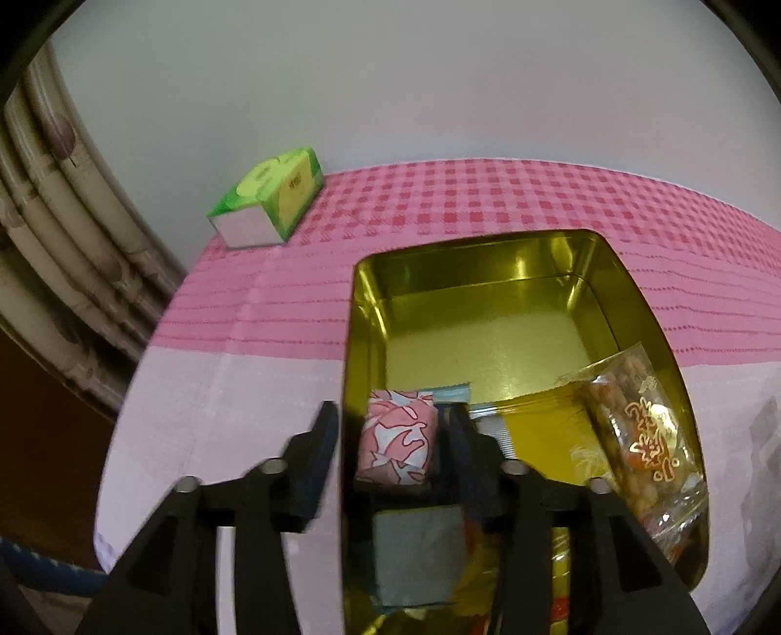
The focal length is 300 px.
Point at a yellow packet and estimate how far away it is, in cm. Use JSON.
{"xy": [542, 430], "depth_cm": 10.9}
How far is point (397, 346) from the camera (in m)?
0.204
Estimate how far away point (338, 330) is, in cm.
22.6
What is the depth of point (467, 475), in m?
0.078
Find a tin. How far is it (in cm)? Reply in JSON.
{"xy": [609, 273], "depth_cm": 15.9}
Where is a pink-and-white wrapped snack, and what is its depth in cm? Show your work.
Pixel: (395, 442)
Edges: (361, 434), (435, 443)
Apparent span = sqrt((435 - 361)**2 + (443 - 434)**2) = 75 px
Physical span ~ 3.3 cm
Depth = focal length * physical span / apparent span = 300 * 3.3 / 75 = 13.2 cm
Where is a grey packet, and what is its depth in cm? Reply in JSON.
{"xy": [415, 557], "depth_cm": 9.8}
